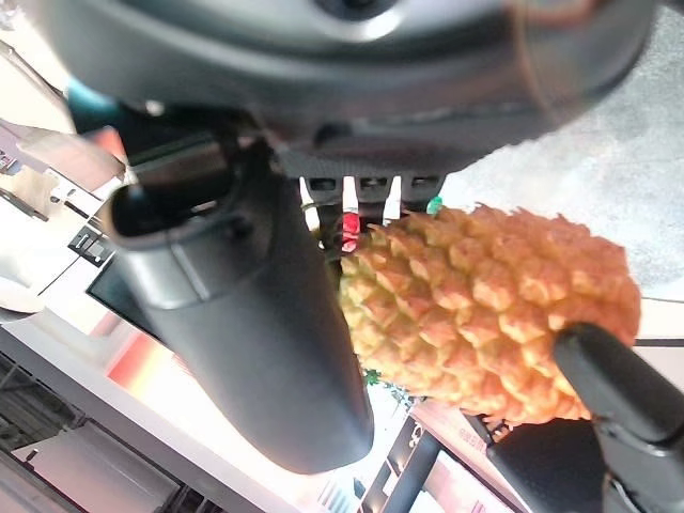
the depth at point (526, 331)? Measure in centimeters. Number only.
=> 12.3
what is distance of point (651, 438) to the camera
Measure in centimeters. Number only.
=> 9.8
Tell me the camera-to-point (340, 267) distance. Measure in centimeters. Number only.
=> 15.6
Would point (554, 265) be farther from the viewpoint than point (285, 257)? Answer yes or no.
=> yes
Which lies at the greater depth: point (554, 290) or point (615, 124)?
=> point (615, 124)
